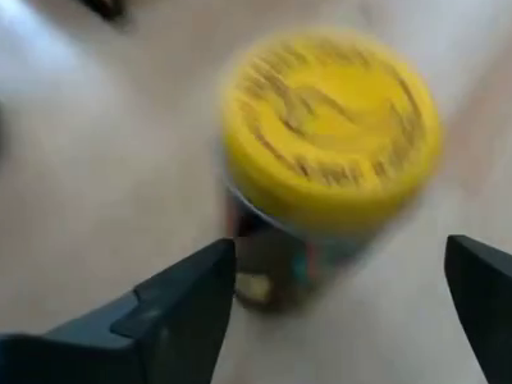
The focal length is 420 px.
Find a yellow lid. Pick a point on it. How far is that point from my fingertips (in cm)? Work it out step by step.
Where the fingertips would meet: at (335, 257), depth ≈ 11.0 cm
Yellow lid: at (333, 129), depth ≈ 8.9 cm
Ahead = object depth - fingertip depth = 8.9 - 11.0 = -2.1 cm
Right of the fingertips ≈ -0.2 cm
Down from the fingertips ≈ -3.1 cm
Total distance = √(ahead² + right² + down²) = √((-2.1)² + (-0.2)² + (-3.1)²) = 3.7 cm
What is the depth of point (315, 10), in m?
0.25
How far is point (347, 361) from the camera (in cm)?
16.4
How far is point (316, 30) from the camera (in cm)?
24.3
